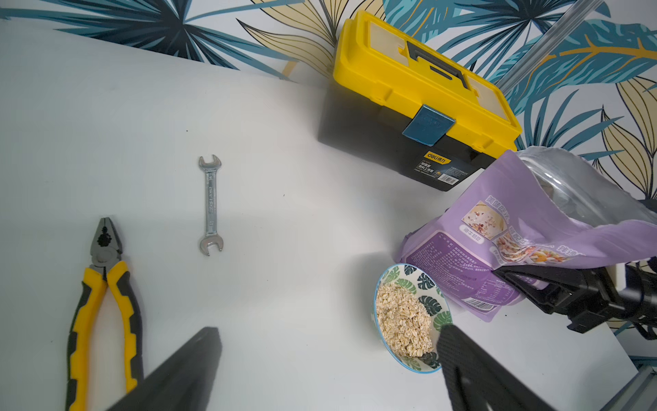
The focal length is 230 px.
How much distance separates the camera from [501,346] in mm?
390

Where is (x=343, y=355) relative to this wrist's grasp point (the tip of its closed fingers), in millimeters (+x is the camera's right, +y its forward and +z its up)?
(19, 197, -129)

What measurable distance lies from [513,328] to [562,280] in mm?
219

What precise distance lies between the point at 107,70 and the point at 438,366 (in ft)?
2.04

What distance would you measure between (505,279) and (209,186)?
414 millimetres

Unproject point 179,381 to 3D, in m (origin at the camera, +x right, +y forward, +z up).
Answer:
(-0.046, 0.070, -0.051)

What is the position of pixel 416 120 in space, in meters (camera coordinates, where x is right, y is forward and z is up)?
(0.148, 0.383, 0.132)

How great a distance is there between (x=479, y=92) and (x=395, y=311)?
1.321 ft

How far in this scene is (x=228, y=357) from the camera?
9.78 inches

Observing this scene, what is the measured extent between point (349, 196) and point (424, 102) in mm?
189

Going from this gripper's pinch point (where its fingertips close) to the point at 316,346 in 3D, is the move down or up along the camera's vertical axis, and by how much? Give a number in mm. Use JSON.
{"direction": "down", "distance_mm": 115}

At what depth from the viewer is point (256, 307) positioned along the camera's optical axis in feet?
0.93

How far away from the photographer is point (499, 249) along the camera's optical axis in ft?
0.90

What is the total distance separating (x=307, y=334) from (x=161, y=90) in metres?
0.43

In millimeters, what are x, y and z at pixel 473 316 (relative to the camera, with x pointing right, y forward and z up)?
(252, 398, -183)

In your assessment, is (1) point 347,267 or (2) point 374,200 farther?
(2) point 374,200

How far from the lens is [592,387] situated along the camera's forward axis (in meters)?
0.42

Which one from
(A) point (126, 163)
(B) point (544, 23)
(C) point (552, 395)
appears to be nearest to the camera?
(A) point (126, 163)

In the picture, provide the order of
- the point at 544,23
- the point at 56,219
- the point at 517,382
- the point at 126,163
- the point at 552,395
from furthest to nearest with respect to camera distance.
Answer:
1. the point at 544,23
2. the point at 552,395
3. the point at 126,163
4. the point at 56,219
5. the point at 517,382

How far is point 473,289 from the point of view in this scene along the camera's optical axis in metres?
0.32

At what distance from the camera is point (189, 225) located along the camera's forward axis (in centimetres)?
29.9

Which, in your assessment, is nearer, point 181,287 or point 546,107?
point 181,287

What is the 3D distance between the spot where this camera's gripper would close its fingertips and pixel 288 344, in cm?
21.5

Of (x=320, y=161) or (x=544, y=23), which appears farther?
(x=544, y=23)

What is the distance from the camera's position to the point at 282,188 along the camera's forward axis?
38.1 centimetres

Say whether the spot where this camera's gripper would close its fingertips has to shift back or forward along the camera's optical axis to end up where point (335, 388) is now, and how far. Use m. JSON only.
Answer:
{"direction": "forward", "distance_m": 0.176}

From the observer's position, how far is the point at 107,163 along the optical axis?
0.977 feet
